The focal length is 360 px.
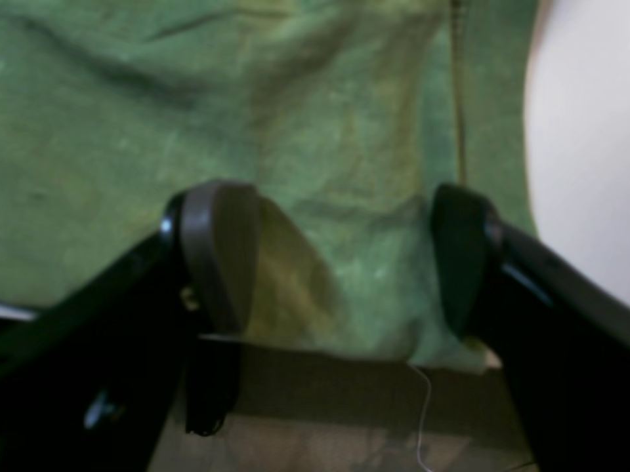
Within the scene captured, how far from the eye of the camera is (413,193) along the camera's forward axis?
0.10 m

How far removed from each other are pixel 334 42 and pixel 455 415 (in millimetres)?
1029

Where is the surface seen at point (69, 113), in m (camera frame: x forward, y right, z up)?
(0.112, -0.072, 0.036)

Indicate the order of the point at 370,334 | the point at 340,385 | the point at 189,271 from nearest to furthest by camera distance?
the point at 189,271 < the point at 370,334 < the point at 340,385

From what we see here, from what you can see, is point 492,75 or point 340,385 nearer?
point 492,75

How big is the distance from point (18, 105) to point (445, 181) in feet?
0.42

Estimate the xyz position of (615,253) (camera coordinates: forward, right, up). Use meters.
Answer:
(0.114, 0.103, -0.006)

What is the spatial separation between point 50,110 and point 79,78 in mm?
13

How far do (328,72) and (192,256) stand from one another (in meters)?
0.07

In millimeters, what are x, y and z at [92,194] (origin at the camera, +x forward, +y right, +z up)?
(112, -66, 12)

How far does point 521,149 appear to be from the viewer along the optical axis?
0.10 m

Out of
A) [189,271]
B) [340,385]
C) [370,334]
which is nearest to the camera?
[189,271]

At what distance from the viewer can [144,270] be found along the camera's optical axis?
7.1 centimetres

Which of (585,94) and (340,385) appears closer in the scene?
(585,94)

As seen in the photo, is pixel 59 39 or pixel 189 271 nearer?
pixel 189 271

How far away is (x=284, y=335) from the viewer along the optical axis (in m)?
0.10

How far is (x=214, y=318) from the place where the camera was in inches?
3.23

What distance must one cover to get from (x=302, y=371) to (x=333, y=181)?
897 mm

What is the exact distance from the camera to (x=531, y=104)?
106 millimetres

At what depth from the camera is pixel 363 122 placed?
102mm

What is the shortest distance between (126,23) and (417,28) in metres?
0.08

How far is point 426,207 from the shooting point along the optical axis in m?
0.10

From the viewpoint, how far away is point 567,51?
10.8 cm
